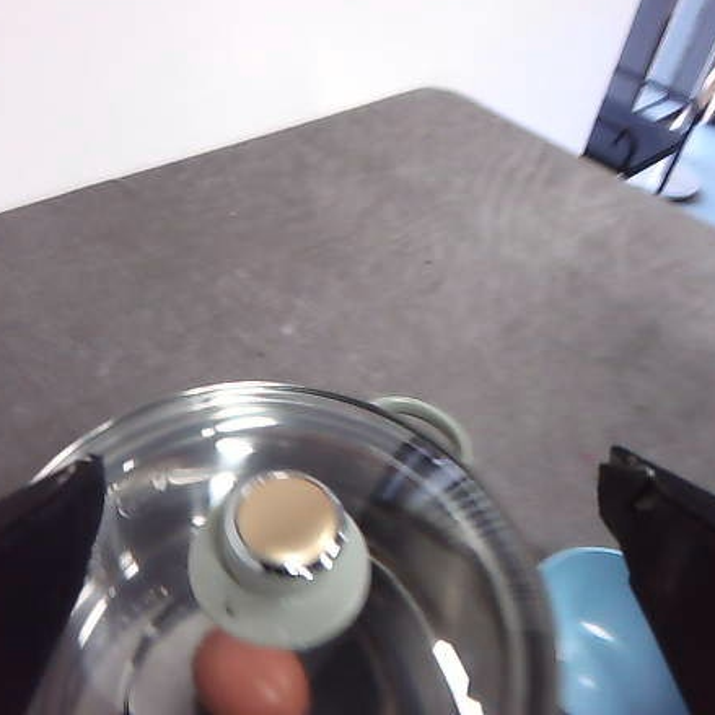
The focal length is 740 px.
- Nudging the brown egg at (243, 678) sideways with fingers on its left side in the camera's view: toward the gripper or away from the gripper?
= toward the gripper
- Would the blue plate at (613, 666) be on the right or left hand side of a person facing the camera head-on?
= left
